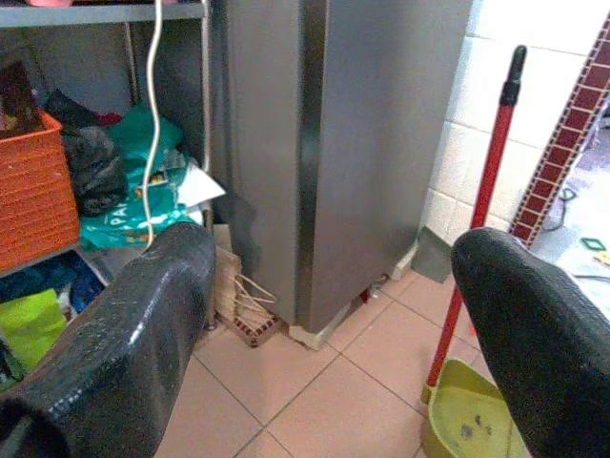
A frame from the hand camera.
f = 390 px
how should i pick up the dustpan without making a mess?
lift it gently by its long pole and keep the pan level so the bits inside don't spill.
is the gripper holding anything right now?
no, its two black fingers are open with nothing between them.
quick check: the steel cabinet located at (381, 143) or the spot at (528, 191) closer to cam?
the steel cabinet located at (381, 143)
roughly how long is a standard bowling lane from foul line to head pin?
about 18 metres (60 feet)
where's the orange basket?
it's on the metal shelf at the left, next to some plastic bags.
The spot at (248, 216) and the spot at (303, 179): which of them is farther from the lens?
the spot at (248, 216)
